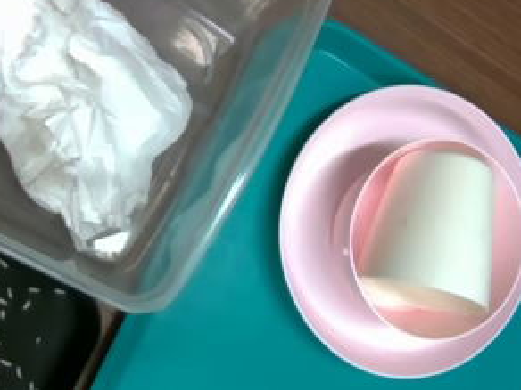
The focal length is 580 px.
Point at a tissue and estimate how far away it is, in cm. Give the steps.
Position in the image: (93, 100)
Edge pixels: (1, 134), (130, 24)
Apparent size = √((130 - 1)² + (134 - 24)²) = 170 px
True size ≈ 8.6 cm
Distance = focal length × true size / apparent size = 580 × 8.6 / 170 = 29.3 cm
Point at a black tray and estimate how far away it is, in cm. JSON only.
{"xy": [47, 333], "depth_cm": 33.6}
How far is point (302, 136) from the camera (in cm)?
37.0
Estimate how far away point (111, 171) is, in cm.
30.8
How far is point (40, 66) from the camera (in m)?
0.290
